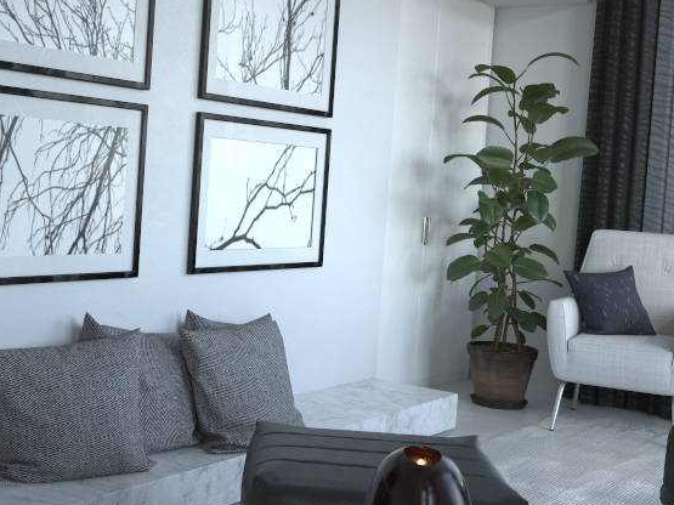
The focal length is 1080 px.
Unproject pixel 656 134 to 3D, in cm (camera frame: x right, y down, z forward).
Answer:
(143, -54, 500)

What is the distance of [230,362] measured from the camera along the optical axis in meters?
3.21

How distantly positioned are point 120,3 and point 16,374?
1.10 m

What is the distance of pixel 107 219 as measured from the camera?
3083 mm

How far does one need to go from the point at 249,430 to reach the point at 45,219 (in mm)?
872

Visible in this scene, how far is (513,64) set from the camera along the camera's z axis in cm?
547

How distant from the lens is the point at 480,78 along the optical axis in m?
5.44

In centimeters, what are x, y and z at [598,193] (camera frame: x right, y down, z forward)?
(120, -27, 510)

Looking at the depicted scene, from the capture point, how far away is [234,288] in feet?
12.1

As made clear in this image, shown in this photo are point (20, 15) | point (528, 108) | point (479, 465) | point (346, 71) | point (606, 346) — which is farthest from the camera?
point (528, 108)

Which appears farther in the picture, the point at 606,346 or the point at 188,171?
the point at 606,346

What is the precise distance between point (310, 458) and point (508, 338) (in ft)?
11.0

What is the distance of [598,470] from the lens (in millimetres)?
3941

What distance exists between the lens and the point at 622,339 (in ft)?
14.8

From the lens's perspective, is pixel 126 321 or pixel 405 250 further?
pixel 405 250

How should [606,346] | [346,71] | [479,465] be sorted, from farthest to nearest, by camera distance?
[606,346] → [346,71] → [479,465]

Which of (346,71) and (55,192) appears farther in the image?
(346,71)

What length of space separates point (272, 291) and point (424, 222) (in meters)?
1.36

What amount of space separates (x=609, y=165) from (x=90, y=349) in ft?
9.84

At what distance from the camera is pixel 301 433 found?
2.53 m

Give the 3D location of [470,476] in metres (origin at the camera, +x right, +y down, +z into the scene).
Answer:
(0.27, 0.46, 2.29)

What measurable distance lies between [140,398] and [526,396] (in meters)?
2.68

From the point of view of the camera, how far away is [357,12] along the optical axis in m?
4.19
